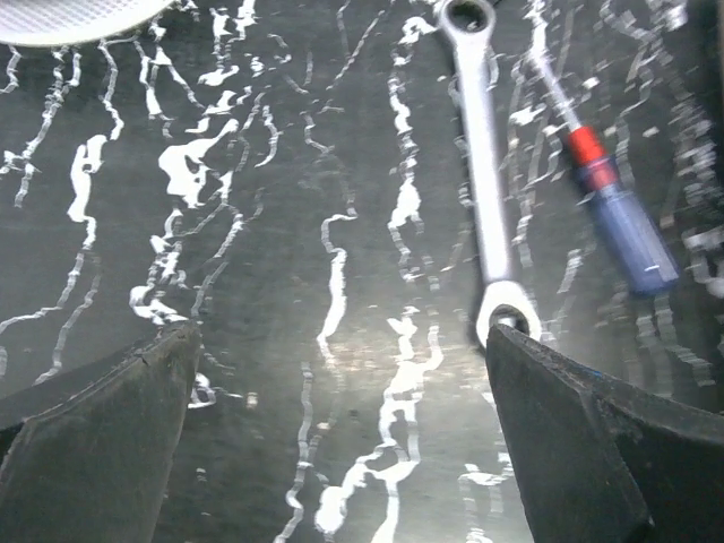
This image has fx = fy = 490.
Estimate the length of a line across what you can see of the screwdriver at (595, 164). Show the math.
Physical size ~ 16.9 cm
Edge pixels: (537, 52), (661, 292)
Size in pixels = sqrt((661 - 537)**2 + (292 - 52)**2) = 270 px
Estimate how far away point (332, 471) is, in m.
0.233
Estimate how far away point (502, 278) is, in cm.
26.5
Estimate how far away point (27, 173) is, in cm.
26.3
